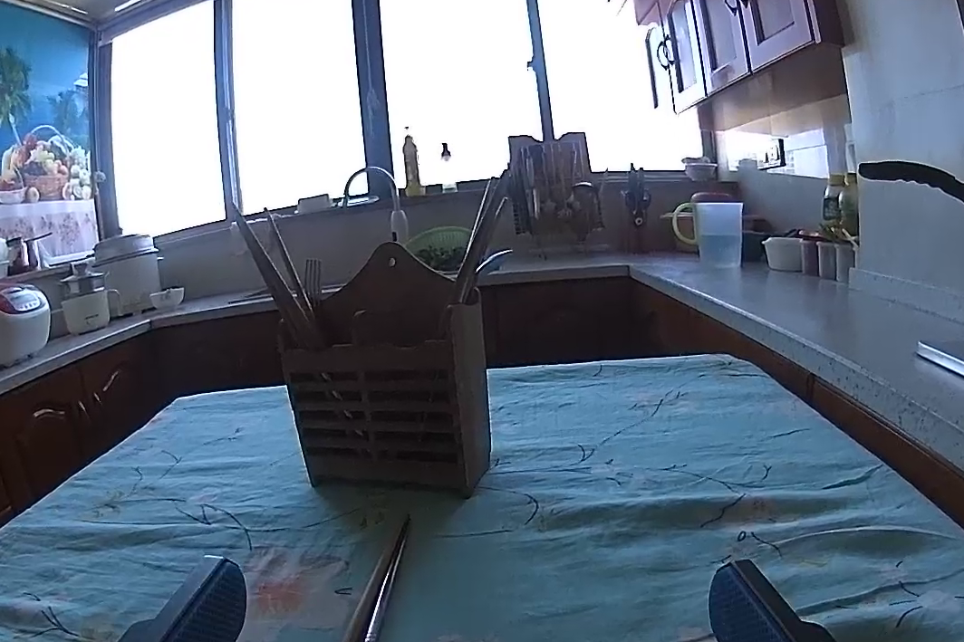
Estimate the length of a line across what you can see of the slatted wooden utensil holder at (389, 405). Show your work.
Physical size: about 17.6 cm
Edge pixels: (376, 252), (391, 484)
Size in the image = sqrt((391 - 376)^2 + (484 - 252)^2) = 232 px
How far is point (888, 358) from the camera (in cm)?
40.8
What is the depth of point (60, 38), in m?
1.430
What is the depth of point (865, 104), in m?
0.625
